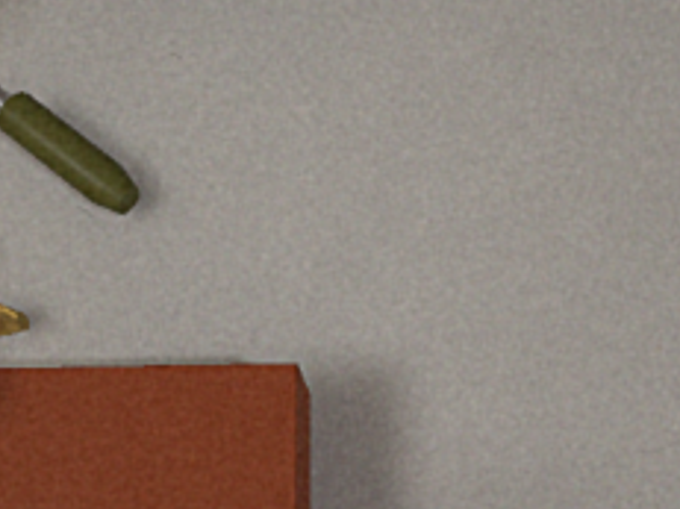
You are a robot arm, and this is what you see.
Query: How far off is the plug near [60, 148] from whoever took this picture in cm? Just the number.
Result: 20.5
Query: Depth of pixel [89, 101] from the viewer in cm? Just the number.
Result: 22.1
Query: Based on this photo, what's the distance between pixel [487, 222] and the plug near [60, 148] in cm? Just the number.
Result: 9.8
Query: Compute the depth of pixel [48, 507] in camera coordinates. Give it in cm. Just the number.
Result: 15.8
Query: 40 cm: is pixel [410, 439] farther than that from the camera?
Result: No.
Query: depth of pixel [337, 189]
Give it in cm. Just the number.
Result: 21.0
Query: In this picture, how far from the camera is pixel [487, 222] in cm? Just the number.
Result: 20.6
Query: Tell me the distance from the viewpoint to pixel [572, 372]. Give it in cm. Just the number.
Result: 19.4
